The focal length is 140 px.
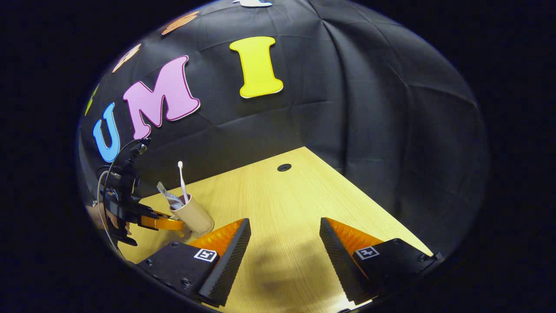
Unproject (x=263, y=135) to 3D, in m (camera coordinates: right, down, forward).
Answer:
(-0.062, -0.116, 0.553)

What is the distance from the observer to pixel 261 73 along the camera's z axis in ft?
1.366

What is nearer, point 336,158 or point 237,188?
point 237,188

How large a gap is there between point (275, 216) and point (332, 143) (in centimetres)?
46.2

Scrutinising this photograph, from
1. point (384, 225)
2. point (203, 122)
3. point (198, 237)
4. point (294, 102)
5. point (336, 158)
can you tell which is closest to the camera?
point (384, 225)

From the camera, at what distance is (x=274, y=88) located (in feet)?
1.513

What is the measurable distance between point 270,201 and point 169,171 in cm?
51.2

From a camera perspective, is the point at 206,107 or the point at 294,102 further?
the point at 294,102

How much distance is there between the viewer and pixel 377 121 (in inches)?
16.78

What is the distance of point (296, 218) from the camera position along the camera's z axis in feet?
0.880

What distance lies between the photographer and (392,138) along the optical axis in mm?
406

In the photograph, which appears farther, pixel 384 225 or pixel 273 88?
pixel 273 88

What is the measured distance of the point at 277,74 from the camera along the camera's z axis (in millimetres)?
433

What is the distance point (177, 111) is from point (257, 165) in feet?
1.351

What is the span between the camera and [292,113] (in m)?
0.534

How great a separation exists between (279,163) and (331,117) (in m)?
0.314

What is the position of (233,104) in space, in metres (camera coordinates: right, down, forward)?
(-0.167, -0.233, 0.455)

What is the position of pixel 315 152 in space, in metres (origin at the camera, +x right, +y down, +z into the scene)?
(0.172, -0.045, 0.638)

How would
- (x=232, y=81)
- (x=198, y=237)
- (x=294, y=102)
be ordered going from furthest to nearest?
1. (x=294, y=102)
2. (x=232, y=81)
3. (x=198, y=237)

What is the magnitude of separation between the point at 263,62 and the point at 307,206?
0.549m

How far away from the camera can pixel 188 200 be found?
0.877 ft

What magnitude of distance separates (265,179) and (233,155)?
21.1 cm

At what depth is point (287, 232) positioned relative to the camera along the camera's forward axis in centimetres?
23.9
